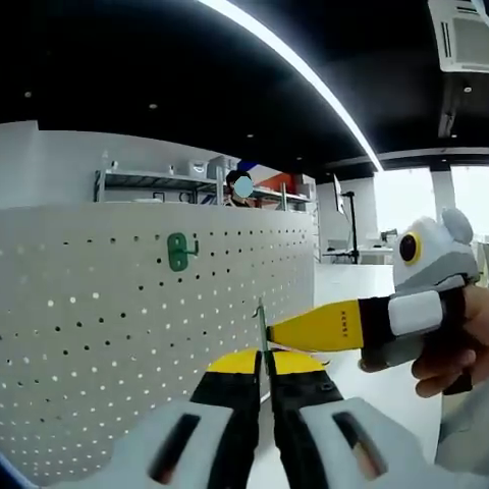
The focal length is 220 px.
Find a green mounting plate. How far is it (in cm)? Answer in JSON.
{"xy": [178, 251], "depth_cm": 23.8}
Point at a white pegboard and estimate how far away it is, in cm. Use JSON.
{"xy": [86, 326], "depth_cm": 14.8}
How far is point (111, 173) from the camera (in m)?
1.658
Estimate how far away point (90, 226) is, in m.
0.157
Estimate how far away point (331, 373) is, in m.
0.430
